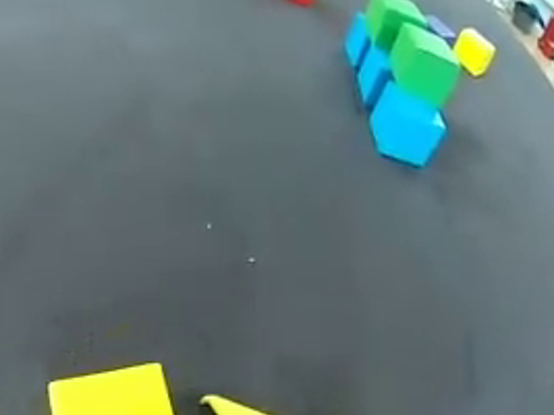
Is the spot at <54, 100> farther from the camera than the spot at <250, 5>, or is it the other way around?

the spot at <250, 5>

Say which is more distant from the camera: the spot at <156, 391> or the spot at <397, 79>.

the spot at <397, 79>

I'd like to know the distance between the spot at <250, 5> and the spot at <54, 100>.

approximately 0.184 meters

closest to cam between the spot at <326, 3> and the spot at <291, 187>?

the spot at <291, 187>

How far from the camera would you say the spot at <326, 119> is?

approximately 0.243 meters

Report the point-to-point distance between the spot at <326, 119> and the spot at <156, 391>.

approximately 0.182 meters

